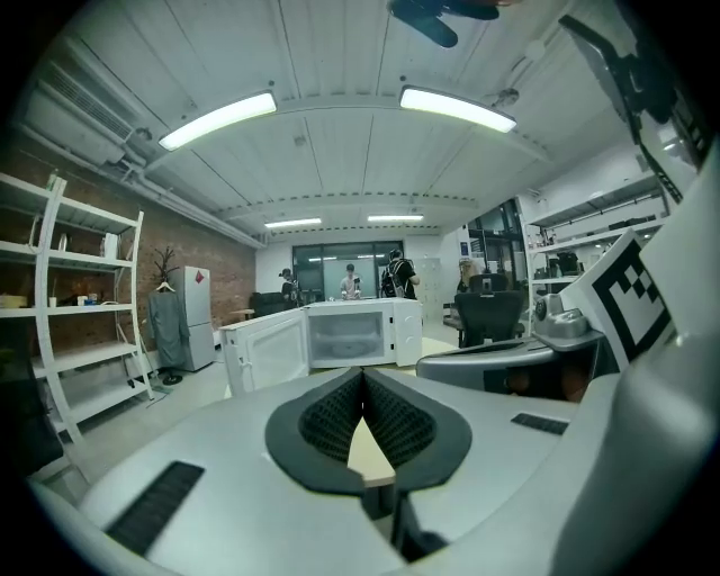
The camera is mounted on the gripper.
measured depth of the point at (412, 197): 3.1m
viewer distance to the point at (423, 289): 4.6m
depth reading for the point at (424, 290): 4.6m
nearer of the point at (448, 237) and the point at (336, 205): the point at (336, 205)
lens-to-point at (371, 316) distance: 0.7m
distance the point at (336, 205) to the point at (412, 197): 1.5m
